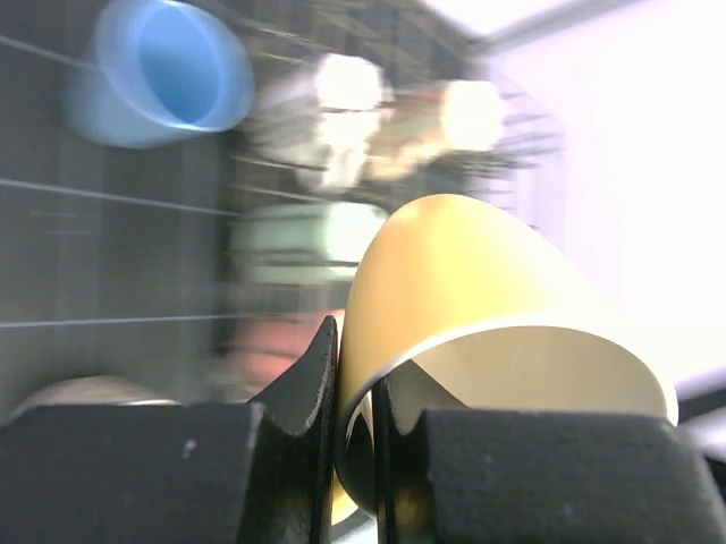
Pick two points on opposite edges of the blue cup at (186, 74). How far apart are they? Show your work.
Real size ≈ 17.8 cm
Opposite edges: (74, 74), (251, 74)
Size in pixels = 251 - 74 = 177 px
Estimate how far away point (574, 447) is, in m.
0.033
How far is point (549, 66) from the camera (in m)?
0.825
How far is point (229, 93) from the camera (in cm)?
33.5
